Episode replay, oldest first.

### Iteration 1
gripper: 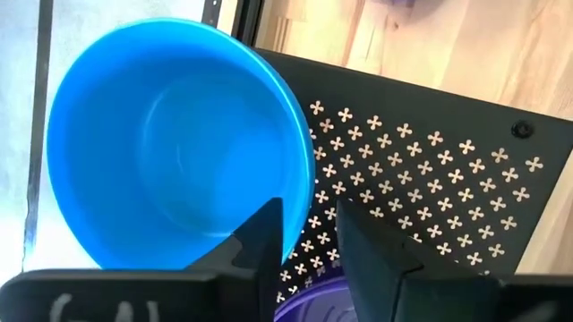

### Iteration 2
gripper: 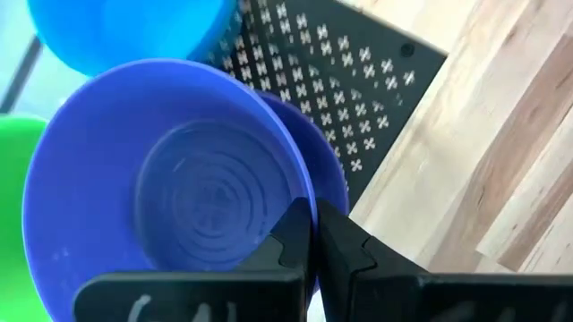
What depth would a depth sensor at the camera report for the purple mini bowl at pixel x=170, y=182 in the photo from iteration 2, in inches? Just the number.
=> 5.8
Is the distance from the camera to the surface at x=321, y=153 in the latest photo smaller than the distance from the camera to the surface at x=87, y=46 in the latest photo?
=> Yes
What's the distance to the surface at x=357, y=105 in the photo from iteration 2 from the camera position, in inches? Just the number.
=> 7.8
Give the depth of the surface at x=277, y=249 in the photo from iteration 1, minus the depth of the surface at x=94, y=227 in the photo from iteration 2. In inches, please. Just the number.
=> -1.8
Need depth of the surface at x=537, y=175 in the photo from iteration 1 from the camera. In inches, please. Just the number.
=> 5.7
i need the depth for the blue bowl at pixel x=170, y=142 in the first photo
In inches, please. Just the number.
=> 6.5
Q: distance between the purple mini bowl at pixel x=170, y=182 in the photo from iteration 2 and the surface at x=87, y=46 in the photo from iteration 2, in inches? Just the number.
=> 4.4
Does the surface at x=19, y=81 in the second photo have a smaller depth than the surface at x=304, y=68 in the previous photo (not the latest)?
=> No
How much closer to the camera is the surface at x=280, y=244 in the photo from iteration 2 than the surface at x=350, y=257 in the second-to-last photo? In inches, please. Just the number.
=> 0.8
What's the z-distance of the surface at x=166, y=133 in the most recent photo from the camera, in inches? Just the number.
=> 5.6
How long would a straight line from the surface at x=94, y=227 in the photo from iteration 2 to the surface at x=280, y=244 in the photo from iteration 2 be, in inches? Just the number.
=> 4.3
